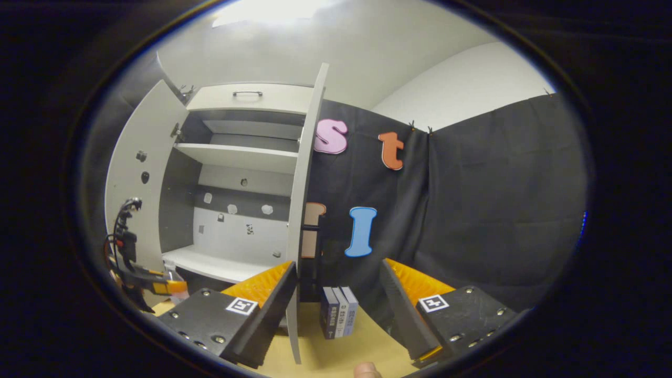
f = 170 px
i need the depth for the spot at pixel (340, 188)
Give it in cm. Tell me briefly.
That's 85.8 cm.
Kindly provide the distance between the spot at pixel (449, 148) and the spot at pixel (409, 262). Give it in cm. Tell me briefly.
Just about 79.4 cm.
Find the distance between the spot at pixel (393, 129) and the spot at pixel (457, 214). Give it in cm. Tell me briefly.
About 64.5 cm apart.
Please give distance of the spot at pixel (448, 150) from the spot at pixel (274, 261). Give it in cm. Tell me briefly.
About 109.2 cm apart.
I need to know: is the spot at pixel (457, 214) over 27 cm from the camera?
yes
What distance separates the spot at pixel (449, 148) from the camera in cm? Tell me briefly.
It's roughly 72.4 cm from the lens.
